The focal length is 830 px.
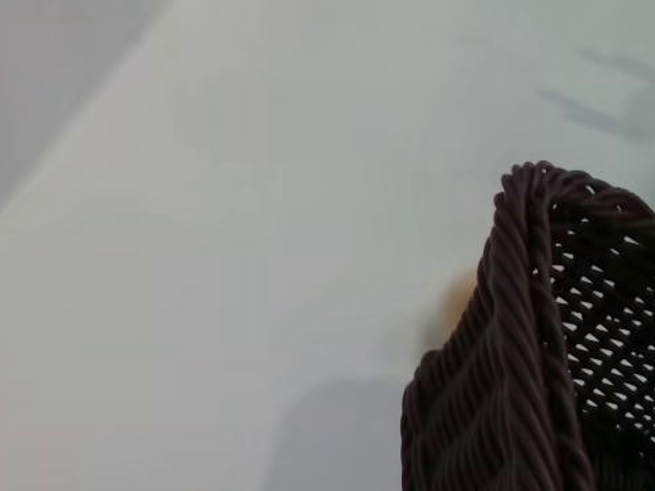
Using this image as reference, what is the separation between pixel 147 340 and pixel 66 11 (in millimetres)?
249

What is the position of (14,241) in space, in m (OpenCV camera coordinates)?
(-0.192, -0.003, 0.517)

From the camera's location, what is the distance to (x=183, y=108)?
609mm

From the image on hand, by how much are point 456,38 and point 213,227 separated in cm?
27.9

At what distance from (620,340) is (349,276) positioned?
0.565 feet

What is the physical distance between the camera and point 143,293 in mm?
489

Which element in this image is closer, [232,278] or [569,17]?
[232,278]

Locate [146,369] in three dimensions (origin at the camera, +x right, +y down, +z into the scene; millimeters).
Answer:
(-98, 67, 452)

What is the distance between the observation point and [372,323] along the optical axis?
47.4 centimetres

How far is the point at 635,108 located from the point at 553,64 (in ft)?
0.244

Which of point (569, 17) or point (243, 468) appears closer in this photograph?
point (243, 468)

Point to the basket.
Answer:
(560, 373)

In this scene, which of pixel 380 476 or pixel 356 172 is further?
pixel 356 172

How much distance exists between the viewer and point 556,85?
62.9 cm

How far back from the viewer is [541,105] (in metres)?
0.613

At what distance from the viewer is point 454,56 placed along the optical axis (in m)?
0.656

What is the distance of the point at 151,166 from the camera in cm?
56.5

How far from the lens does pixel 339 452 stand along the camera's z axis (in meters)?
0.417

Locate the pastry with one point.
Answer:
[458,303]
